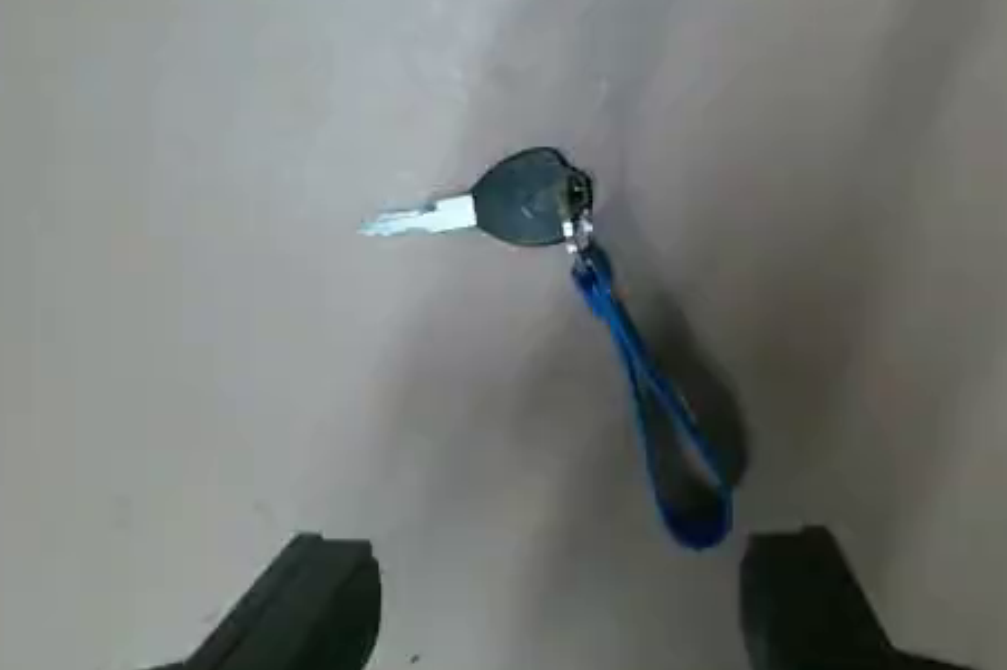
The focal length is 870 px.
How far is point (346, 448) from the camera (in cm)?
26.0
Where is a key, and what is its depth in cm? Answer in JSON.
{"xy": [529, 194], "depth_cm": 24.6}
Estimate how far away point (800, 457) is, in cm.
26.9
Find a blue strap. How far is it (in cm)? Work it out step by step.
Pixel: (696, 526)
Edge pixels: (605, 254), (712, 546)
Size in pixels = √((712 - 605)² + (546 - 254)²) = 311 px
Real size ≈ 9.8 cm
Distance = focal length × real size / size in pixels = 870 × 9.8 / 311 = 27.4 cm
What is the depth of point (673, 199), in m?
0.253
